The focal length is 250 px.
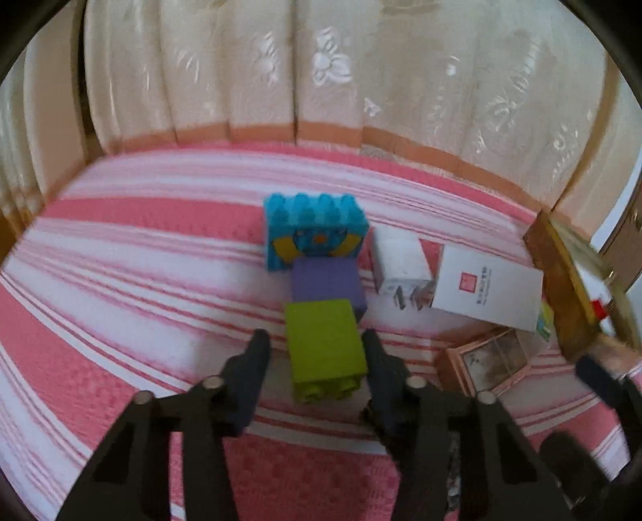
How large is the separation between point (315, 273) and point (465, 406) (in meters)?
0.103

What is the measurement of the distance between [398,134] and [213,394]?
36.3cm

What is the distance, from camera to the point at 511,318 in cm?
11.2

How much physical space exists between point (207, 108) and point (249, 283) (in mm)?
290

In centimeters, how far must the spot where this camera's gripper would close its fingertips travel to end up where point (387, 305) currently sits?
5.6

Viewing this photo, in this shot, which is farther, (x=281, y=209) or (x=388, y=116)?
(x=388, y=116)

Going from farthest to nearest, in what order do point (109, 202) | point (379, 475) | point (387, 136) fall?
point (387, 136) → point (109, 202) → point (379, 475)

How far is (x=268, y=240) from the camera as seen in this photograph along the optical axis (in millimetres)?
140

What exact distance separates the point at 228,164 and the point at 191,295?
0.191 metres

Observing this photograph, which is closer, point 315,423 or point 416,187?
point 315,423

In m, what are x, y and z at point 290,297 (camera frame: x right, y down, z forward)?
(-0.014, 0.014, 0.151)

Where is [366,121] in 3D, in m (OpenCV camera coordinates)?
(0.075, -0.219, 0.297)

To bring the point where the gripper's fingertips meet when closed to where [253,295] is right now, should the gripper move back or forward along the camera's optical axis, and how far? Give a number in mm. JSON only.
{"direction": "forward", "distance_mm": 19}

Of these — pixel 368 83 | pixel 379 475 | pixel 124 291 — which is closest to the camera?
pixel 379 475

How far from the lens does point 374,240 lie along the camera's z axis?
0.169 m

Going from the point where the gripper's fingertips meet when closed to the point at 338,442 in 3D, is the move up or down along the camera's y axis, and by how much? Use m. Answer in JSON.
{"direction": "down", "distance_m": 0.046}

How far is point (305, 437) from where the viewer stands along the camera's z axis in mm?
99

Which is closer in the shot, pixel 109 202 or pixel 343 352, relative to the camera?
pixel 343 352

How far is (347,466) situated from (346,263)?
114mm

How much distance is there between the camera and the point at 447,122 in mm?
252

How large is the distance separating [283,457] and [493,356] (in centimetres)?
13.1

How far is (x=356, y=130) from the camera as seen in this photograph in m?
0.286

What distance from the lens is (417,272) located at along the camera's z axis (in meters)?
0.148

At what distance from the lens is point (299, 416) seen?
0.347 ft

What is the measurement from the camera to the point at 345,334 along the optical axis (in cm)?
10.3

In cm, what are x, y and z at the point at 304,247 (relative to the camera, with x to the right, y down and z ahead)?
(-0.6, -1.6, 14.9)

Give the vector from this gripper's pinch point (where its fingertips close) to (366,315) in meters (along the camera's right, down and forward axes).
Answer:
(0.033, -0.009, 0.018)
